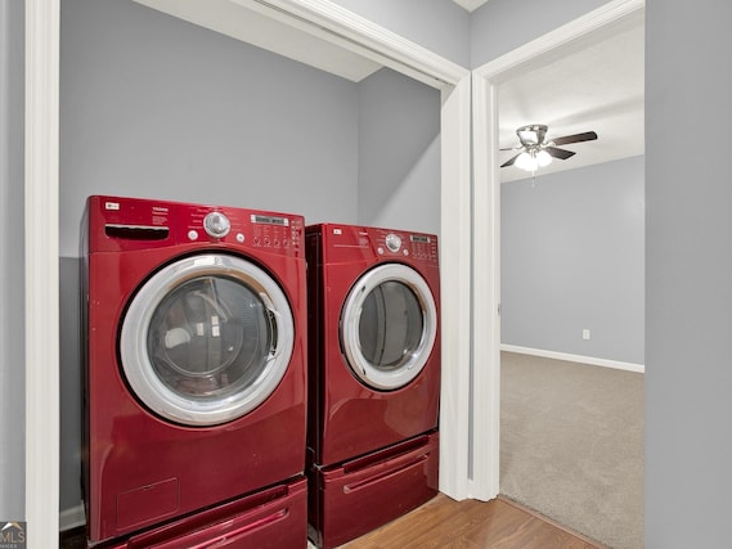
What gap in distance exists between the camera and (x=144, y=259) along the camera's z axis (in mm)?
1081

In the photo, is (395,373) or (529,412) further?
(529,412)

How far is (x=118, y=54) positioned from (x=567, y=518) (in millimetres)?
2755

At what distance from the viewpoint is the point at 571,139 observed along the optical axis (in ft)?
10.0

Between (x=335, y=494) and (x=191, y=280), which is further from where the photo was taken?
(x=335, y=494)

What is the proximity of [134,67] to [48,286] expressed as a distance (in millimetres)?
1289

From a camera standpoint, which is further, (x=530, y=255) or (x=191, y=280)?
(x=530, y=255)

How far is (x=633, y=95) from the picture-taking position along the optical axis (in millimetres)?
2838

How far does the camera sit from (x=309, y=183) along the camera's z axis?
2.34m

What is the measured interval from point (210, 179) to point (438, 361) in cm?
143

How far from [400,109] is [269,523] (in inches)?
81.0

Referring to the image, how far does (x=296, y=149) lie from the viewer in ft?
7.49

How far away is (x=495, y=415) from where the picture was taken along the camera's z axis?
5.97ft

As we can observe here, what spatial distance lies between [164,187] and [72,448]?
116 cm

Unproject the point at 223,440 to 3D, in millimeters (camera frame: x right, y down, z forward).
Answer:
(-445, 516, 1213)

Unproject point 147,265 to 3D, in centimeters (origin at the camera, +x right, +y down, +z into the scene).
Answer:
(-61, -3, 108)

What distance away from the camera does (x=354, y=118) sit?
100 inches

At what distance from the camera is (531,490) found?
6.05 feet

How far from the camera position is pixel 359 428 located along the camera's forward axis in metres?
1.54

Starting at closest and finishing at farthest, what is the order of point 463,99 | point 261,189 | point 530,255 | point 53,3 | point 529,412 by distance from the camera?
point 53,3
point 463,99
point 261,189
point 529,412
point 530,255

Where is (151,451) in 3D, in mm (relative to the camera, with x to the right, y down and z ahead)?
(-603, 498, 1089)

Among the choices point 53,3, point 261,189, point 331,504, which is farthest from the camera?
point 261,189

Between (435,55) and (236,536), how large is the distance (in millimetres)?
1972
